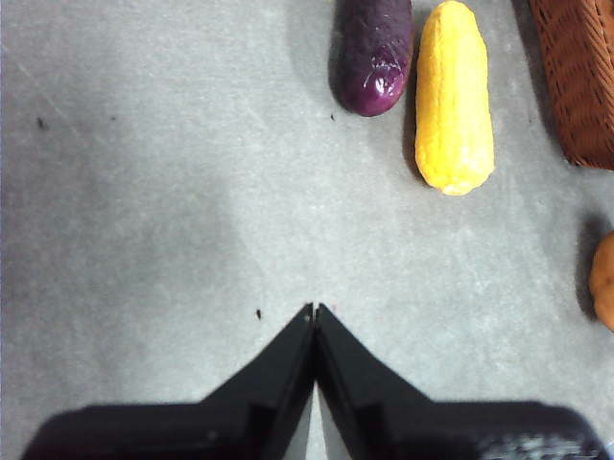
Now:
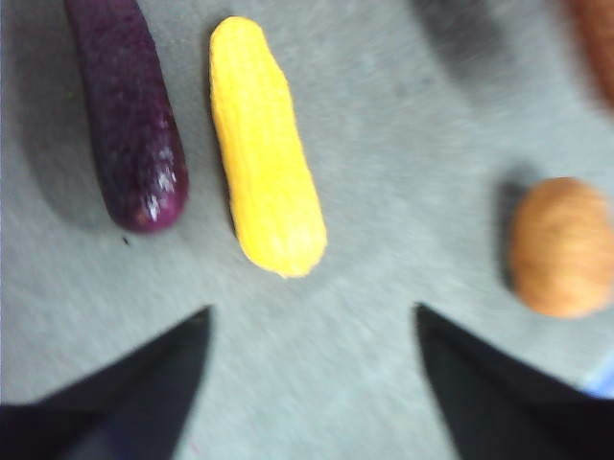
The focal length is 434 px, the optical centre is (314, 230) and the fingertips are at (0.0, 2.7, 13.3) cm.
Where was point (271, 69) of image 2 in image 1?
[478, 39]
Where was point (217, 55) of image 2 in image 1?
[444, 15]
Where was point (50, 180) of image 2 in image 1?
[297, 47]
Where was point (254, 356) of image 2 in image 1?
[396, 257]
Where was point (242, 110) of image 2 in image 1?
[458, 51]
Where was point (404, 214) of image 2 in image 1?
[520, 207]
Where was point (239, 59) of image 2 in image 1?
[461, 23]
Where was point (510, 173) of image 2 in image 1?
[592, 217]
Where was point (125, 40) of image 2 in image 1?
out of view
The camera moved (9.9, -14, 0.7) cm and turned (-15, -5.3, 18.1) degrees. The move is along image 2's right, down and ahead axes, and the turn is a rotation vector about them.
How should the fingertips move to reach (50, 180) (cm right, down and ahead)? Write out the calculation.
In image 1: (297, 47)
Lens distortion: small
Corrected for the turn = (297, 47) rotated by (15, 5.3, -18.1) degrees = (253, -93)
Parallax in y = -93 − 180 = -273 px
Pixels from centre = -93 − 230 = -323 px
Depth = (focal length × move down − pixels from centre × move ahead) / parallax = (434 × (-14) − (-323) × 0.7) / (-273) = (-6076 − (-226.1)) / (-273) = -5849.9 / (-273) = 21.4 cm
Right of the camera = (x − centre x) × depth / focal length = (50 − 314) × 21.4 / 434 = -13.0 cm
Down from the camera = (y − centre y) × depth / focal length = (180 − 230) × 21.4 / 434 = -2.5 cm
From the fingertips = (right, down, depth) − fingertips = (-13.0, -2.5, 21.4) − (0.0, 2.7, 13.3) = (-13.0, -5.2, 8.1) cm
Is that point where the fingertips would close? no
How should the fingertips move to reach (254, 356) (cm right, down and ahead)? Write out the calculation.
In image 1: (396, 257)
Lens distortion: small
Corrected for the turn = (396, 257) rotated by (15, 5.3, -18.1) degrees = (427, 108)
Parallax in y = 108 − 356 = -248 px
Pixels from centre = 108 − 230 = -122 px
Depth = (focal length × move down − pixels from centre × move ahead) / parallax = (434 × (-14) − (-122) × 0.7) / (-248) = (-6076 − (-85.4)) / (-248) = -5990.6 / (-248) = 24.2 cm
Right of the camera = (x − centre x) × depth / focal length = (254 − 314) × 24.2 / 434 = -3.3 cm
Down from the camera = (y − centre y) × depth / focal length = (356 − 230) × 24.2 / 434 = 7.0 cm
From the fingertips = (right, down, depth) − fingertips = (-3.3, 7.0, 24.2) − (0.0, 2.7, 13.3) = (-3.3, 4.3, 10.9) cm
Is that point where the fingertips would close? no
